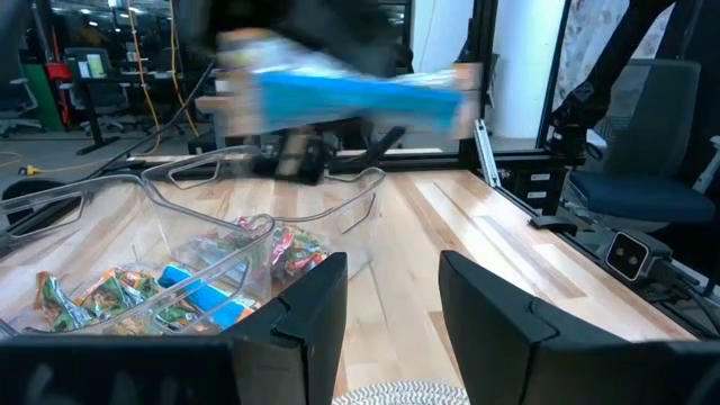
what is distance of the spot at column 341, row 281 to the camera

0.089 meters

How far off is the spot at column 357, row 25 from whoever took this picture?

0.202 meters

Depth comparison between the spot at column 321, row 360 and the spot at column 23, row 315: which is farther?

the spot at column 23, row 315

Along the viewing direction, how far away is the spot at column 324, row 114?

0.171 meters

Please compare the spot at column 513, row 178 and the spot at column 380, row 237 and say which is nearer to the camera.

the spot at column 380, row 237

Determine the distance from the spot at column 23, row 315 to the spot at column 324, row 114.

0.385 meters

how far the spot at column 513, row 178 from the spot at column 341, row 281

0.806 meters

Any idea how far the spot at column 380, row 237 is from the spot at column 321, row 360?

0.433 meters

